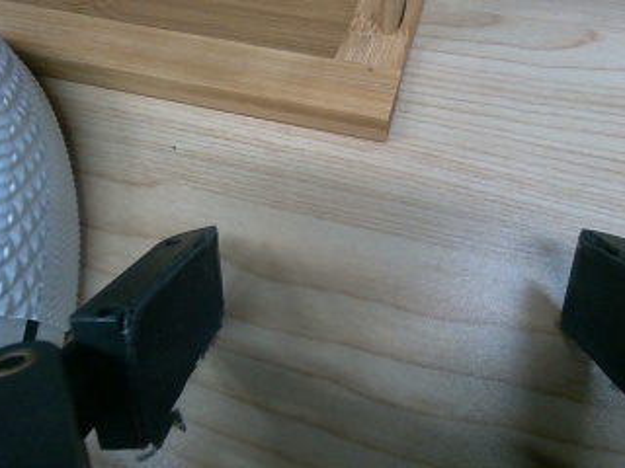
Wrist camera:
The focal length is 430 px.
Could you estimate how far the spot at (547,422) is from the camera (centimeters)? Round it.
The camera is 9 centimeters from the spot at (547,422).
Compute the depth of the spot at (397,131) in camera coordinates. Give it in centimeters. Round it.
Somewhere near 13 centimeters.
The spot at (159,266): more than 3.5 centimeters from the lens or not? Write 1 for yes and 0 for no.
1
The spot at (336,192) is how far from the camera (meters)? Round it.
The camera is 0.12 meters from the spot at (336,192).
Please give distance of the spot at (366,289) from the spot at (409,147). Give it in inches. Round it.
That's roughly 2 inches.
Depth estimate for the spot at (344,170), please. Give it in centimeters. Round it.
Roughly 12 centimeters.
